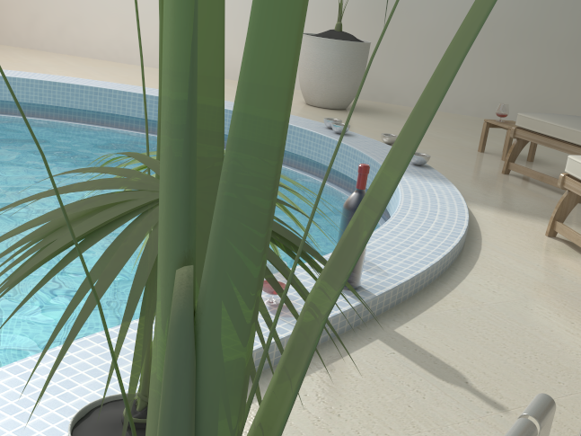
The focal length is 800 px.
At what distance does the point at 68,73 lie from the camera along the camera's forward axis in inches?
301

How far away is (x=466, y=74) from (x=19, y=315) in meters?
6.26

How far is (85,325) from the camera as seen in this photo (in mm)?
2987

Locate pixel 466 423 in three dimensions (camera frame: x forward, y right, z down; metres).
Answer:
(2.15, 0.47, 0.55)

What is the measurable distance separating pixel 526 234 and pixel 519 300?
1051 mm

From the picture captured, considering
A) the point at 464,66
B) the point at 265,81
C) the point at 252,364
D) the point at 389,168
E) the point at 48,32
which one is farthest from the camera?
the point at 48,32

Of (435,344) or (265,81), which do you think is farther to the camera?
(435,344)

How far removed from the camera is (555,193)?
5.17 meters

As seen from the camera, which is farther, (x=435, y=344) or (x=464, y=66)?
(x=464, y=66)

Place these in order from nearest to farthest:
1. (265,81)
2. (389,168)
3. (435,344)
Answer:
(265,81) → (389,168) → (435,344)

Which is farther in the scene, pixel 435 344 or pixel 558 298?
pixel 558 298

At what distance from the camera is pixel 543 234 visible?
4159mm

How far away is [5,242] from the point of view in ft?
12.2

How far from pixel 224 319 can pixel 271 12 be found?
0.11 m

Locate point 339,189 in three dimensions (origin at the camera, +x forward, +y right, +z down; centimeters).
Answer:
(559, 34, -20)

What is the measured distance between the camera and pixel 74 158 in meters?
5.48

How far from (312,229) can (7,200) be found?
1.72 metres

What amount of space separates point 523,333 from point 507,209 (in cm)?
188

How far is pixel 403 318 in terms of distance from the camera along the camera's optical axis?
2.80 meters

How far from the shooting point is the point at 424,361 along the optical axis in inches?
97.9

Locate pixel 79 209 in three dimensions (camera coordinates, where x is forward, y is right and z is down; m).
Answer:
(0.87, -0.23, -0.01)

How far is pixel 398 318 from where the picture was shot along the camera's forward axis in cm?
279

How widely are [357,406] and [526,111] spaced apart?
6660 millimetres
